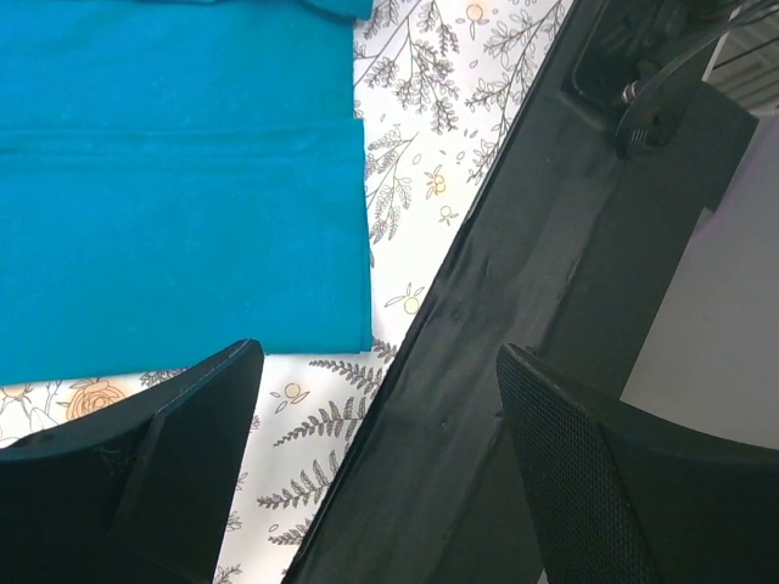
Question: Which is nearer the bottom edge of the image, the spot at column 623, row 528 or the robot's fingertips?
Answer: the spot at column 623, row 528

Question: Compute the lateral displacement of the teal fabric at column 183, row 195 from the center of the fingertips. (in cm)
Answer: 9.3 centimetres to the left

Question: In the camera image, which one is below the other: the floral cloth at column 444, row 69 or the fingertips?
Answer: the fingertips

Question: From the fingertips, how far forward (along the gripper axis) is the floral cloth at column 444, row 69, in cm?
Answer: around 17.0 centimetres

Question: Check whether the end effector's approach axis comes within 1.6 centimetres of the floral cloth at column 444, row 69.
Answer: nope

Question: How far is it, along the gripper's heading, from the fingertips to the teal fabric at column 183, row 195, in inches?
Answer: around 3.9 inches

